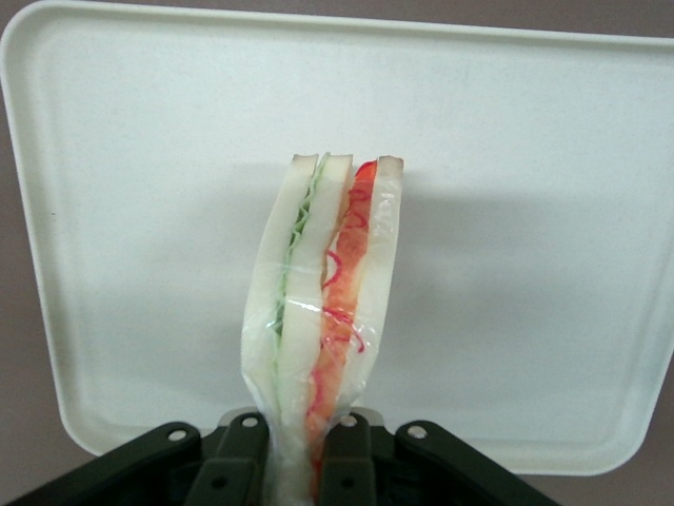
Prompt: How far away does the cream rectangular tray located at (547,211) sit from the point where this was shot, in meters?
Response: I'd estimate 0.233 m.

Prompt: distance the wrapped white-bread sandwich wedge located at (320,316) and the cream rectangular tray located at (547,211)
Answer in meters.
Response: I'd say 0.175 m.

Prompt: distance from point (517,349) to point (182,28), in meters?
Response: Looks like 0.264 m.

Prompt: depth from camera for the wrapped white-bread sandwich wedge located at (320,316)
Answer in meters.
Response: Roughly 0.116 m.

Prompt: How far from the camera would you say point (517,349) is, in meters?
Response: About 0.259 m from the camera.

